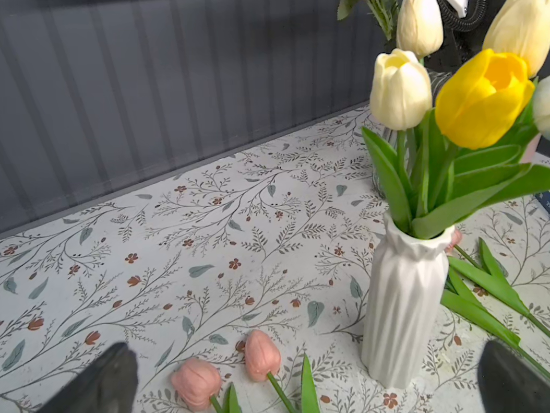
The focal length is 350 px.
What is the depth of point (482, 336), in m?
0.385
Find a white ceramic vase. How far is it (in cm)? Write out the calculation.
Location: (409, 260)
Edges: (367, 297), (437, 310)
Apparent size = sqrt((437 - 367)^2 + (310 - 297)^2) = 71 px
Real size ≈ 5.6 cm
Depth = focal length * real size / apparent size = 350 * 5.6 / 71 = 27.6 cm
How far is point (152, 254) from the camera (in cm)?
48.1
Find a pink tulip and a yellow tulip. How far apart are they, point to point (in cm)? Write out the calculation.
Pink tulip: at (197, 376), depth ≈ 32.1 cm
Yellow tulip: at (486, 95), depth ≈ 14.3 cm
Gap across the image ≈ 27.1 cm
Depth gap = 32.1 - 14.3 = 17.8 cm
Straight-line distance = sqrt(gap across the image^2 + depth gap^2) = sqrt(27.1^2 + 17.8^2) = 32.4 cm
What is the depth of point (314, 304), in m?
0.417
